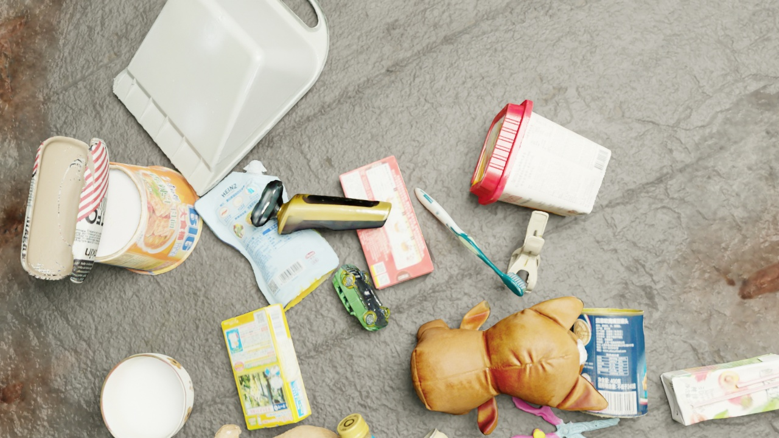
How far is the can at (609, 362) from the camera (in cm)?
61.4
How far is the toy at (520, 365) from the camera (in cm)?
61.6
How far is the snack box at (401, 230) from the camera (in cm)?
69.6
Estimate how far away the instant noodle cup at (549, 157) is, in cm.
63.4
